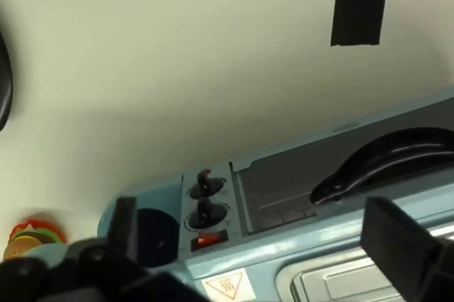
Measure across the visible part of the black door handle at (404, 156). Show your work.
Actual span ≈ 3.5 cm
Opposite edges: (397, 131), (410, 175)
Span in pixels = sqrt((410 - 397)^2 + (175 - 131)^2) = 46 px
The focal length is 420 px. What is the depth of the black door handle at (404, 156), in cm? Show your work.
Depth = focal length * actual span / span in pixels = 420 * 3.5 / 46 = 32.0 cm
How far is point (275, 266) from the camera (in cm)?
32.2
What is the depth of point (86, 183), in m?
0.530
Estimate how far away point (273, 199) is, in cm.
36.5
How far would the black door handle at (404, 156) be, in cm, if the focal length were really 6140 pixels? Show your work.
Depth = focal length * actual span / span in pixels = 6140 * 3.5 / 46 = 467.2 cm
